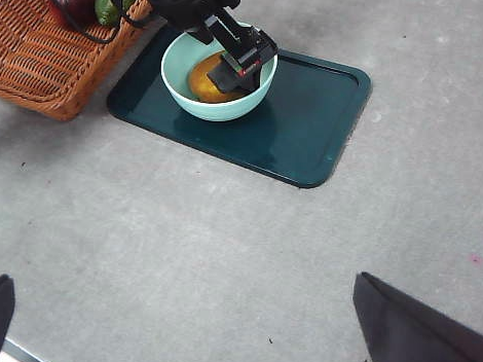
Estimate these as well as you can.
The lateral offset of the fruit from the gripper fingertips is 0.9 inches right.
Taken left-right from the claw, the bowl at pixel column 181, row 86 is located 0.1 inches left.
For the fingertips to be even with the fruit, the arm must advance 14.9 inches.
